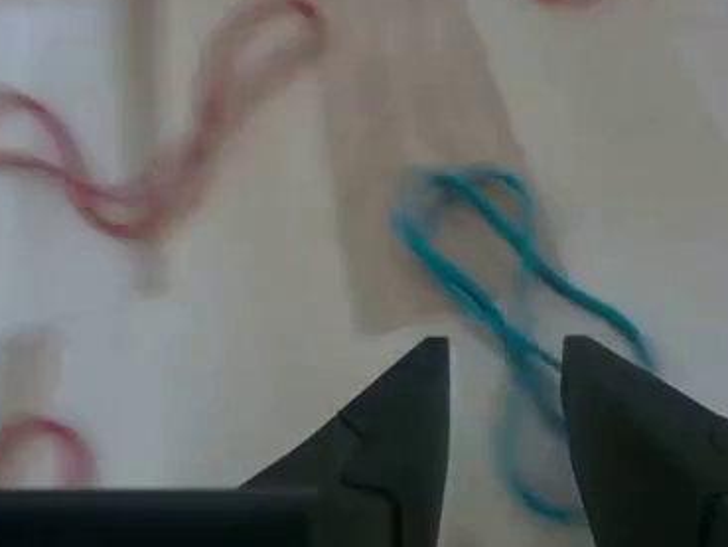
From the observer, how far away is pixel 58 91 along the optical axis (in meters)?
0.202

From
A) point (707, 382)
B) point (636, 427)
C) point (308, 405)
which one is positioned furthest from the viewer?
point (308, 405)

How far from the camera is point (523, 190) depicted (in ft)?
0.471

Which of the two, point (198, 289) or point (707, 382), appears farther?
point (198, 289)

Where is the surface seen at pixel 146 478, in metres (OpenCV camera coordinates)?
(-0.044, 0.042, 0.140)

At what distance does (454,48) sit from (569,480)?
0.366 feet

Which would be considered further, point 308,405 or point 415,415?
point 308,405

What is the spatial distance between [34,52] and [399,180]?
0.134 metres

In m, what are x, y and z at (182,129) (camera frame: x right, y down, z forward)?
(-0.048, -0.039, 0.181)

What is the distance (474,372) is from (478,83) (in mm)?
75

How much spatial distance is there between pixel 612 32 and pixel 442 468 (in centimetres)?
12.1

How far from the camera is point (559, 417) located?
4.74 inches

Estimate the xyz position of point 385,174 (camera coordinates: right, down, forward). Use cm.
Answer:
(0.6, -2.4, 15.6)

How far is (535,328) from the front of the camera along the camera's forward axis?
0.424ft

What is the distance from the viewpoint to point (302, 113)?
17.2cm

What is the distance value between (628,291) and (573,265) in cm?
1.3

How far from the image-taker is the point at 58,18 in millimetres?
218

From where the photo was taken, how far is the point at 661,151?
0.452 feet

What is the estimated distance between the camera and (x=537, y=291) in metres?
0.132

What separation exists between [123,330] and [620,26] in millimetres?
143

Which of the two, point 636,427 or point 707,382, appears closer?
point 636,427

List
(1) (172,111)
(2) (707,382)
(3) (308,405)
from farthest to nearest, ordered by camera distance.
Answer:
1. (1) (172,111)
2. (3) (308,405)
3. (2) (707,382)

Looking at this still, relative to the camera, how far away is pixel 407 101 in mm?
164
